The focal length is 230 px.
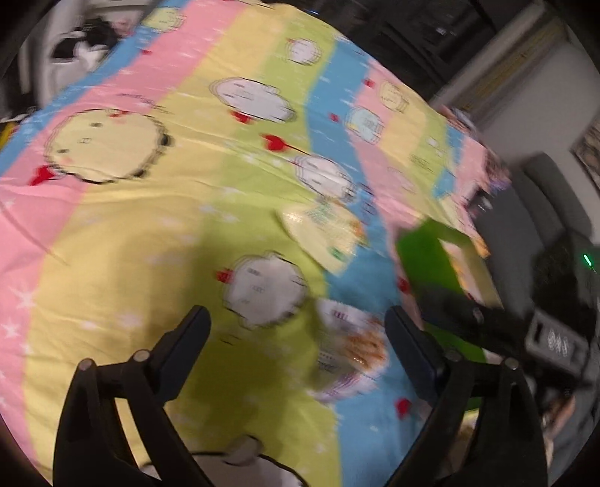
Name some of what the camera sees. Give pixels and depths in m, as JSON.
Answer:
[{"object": "green tray", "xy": [423, 258], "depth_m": 0.277}]

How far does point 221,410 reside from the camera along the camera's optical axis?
0.377 feet

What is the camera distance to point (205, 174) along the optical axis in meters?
0.215

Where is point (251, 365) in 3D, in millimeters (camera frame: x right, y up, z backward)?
(-35, -85, -146)

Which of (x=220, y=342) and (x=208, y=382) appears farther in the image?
(x=220, y=342)

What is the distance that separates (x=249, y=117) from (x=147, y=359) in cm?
35.2

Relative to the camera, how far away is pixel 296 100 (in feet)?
1.440

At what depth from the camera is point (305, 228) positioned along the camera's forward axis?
22.1cm

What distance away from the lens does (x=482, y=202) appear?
27.49 inches

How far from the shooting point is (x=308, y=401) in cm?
14.7

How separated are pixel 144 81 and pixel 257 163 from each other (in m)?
0.257

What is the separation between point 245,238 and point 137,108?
23.7cm

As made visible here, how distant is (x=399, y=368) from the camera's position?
204 mm

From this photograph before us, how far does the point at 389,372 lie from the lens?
19.6 cm

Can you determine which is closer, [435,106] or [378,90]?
[378,90]

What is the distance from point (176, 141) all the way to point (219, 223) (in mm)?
122

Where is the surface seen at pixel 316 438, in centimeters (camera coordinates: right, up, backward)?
(1.2, -14.7, -12.8)

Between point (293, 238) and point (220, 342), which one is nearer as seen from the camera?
point (220, 342)
